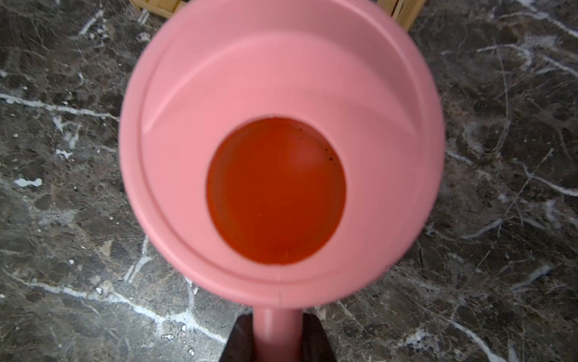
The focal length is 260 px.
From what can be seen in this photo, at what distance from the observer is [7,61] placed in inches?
11.19

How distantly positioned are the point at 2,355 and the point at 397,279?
1.241ft

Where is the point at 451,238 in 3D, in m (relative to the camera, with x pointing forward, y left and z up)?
(0.257, -0.153, -0.051)

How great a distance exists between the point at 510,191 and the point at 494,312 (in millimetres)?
107

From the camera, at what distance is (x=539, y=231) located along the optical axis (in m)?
0.260

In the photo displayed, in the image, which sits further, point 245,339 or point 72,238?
point 72,238

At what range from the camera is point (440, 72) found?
0.288m

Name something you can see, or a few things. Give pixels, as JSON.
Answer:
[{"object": "pink can", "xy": [280, 99]}]

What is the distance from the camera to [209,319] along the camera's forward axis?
240 mm

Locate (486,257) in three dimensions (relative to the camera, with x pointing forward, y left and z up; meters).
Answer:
(0.255, -0.183, -0.066)

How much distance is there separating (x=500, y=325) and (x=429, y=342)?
0.212 ft

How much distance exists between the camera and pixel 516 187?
267 mm

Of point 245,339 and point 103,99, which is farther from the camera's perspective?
point 103,99

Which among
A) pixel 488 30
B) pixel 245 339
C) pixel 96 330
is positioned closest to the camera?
pixel 245 339

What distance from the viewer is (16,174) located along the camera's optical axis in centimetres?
26.1

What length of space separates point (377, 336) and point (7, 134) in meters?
0.432

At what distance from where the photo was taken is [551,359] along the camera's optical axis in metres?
0.240

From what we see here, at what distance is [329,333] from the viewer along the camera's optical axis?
240 millimetres
